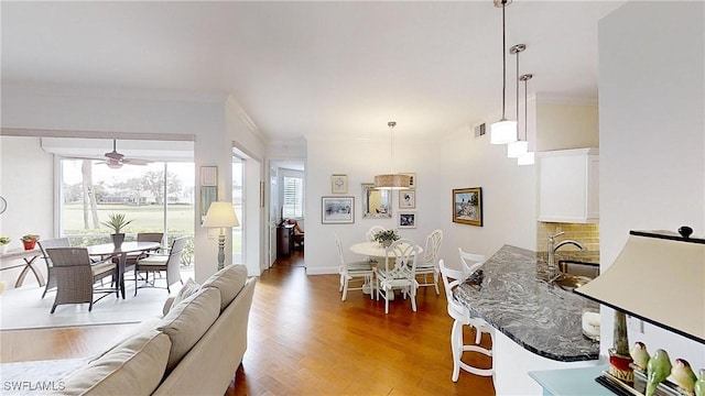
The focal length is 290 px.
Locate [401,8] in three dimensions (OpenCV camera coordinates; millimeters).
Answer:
(310, -1202, 1847)

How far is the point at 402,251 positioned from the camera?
13.0 feet

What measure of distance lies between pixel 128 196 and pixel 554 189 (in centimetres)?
777

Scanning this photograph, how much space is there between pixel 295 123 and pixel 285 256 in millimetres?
3983

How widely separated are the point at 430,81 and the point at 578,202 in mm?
2048

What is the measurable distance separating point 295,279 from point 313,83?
3583 millimetres

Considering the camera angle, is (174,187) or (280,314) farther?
(174,187)

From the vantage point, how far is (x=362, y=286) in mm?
4656

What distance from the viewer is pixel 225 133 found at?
11.5 ft

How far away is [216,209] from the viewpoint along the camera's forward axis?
3.12 m

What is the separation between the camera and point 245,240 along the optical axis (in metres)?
5.58

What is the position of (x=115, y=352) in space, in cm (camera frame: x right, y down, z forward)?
(-95, 62, 117)

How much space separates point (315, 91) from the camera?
3301 mm

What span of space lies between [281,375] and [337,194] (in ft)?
12.0

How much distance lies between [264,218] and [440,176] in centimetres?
370

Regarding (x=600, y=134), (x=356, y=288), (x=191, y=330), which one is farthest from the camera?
(x=356, y=288)

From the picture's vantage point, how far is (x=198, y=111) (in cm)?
344

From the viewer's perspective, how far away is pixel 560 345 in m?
1.22

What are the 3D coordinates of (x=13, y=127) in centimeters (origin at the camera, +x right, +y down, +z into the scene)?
(-370, -78, 319)

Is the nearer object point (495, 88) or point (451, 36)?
point (451, 36)

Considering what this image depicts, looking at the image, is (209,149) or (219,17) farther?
(209,149)

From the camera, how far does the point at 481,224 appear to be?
4535 millimetres

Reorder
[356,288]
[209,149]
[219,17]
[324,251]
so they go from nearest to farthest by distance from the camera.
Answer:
1. [219,17]
2. [209,149]
3. [356,288]
4. [324,251]
